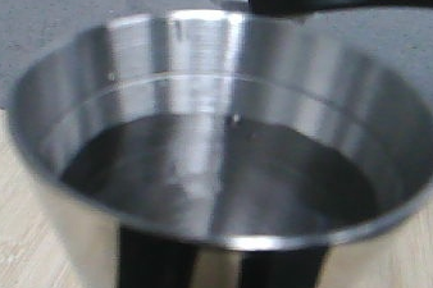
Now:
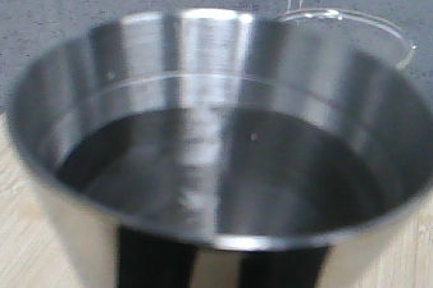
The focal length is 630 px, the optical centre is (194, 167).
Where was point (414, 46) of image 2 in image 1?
hidden
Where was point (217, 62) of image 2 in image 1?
moved
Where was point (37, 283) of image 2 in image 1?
out of view
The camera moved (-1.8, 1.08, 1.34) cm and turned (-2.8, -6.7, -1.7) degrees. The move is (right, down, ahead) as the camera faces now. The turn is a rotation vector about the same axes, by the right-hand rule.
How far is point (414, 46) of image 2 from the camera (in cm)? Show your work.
Same point in image 1: hidden, so can't triangulate
Estimated depth ≈ 39.3 cm
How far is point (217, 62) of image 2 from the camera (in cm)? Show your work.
Same point in image 1: it moved, so can't triangulate
Estimated depth ≈ 9.1 cm
